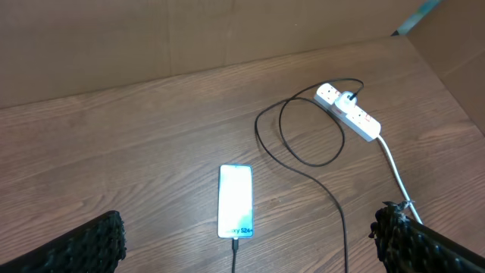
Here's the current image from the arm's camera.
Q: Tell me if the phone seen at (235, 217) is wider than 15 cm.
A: no
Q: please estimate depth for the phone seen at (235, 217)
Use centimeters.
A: 53.0 cm
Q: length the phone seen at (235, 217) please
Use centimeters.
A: 15.8 cm
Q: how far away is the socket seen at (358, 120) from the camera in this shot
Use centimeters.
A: 68.5 cm
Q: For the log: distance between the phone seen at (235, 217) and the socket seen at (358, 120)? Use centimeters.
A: 43.1 cm
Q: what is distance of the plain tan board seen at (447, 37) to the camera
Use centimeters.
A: 82.7 cm
